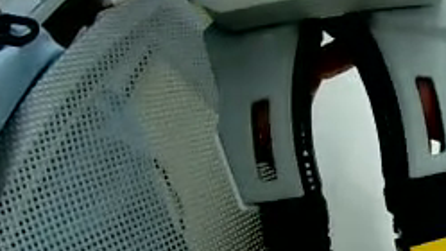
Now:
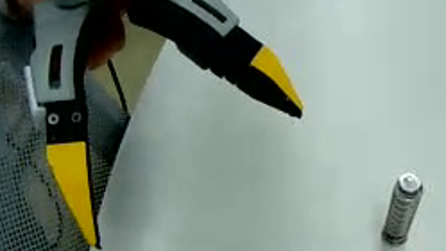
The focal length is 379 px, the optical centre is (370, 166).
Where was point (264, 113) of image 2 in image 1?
hidden
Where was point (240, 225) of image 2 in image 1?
out of view
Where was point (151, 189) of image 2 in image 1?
[340, 176]
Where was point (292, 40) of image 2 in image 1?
hidden
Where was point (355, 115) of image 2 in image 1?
out of view
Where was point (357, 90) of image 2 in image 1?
out of view
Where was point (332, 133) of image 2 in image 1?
out of view
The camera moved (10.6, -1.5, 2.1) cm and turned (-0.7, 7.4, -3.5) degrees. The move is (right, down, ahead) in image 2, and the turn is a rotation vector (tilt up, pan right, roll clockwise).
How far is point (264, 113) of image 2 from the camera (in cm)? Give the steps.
Same point in image 1: hidden, so can't triangulate
Depth ≈ 30.5 cm
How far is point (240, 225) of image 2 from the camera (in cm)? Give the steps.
Same point in image 1: out of view, so can't triangulate
Depth ≈ 24.0 cm
